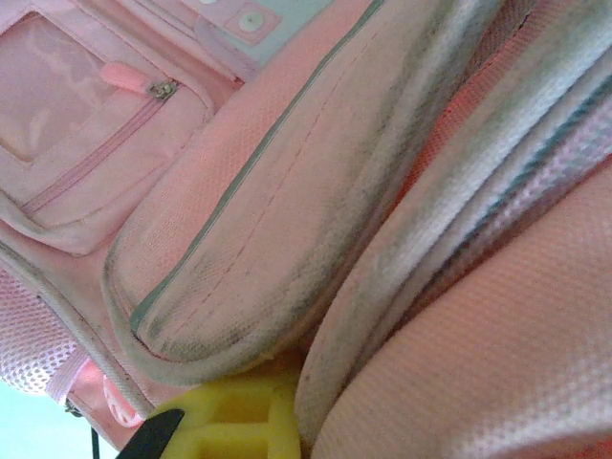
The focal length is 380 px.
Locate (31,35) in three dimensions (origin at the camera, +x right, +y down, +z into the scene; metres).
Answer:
(-0.158, -0.113, 0.216)

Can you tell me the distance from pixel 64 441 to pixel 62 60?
223mm

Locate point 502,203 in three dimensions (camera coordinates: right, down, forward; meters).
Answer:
(0.032, -0.005, 0.060)

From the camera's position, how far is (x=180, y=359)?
8.1 cm

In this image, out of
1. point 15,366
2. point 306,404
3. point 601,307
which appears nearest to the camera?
point 601,307

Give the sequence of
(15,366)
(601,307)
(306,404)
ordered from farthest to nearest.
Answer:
(15,366) > (306,404) > (601,307)

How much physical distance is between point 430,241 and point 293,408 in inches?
1.53

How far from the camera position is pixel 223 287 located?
0.271ft

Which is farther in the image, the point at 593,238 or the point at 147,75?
the point at 147,75

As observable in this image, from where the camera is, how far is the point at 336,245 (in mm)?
71

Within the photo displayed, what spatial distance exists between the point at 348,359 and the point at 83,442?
0.770 ft

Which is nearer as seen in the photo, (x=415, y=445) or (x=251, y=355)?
(x=415, y=445)

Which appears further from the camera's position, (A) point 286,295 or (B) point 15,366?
(B) point 15,366

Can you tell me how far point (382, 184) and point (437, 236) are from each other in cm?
1.5

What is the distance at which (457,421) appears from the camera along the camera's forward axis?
4.8 centimetres

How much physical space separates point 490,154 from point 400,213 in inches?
0.64

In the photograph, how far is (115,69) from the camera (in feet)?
0.706

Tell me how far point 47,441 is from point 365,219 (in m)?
0.256

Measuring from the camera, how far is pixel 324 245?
2.82 inches

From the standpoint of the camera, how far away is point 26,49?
21.5 cm

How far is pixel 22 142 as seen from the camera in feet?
0.686

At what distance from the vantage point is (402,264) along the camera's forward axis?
6.1cm

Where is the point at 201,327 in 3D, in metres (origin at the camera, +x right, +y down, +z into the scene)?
(-0.022, 0.020, 0.080)
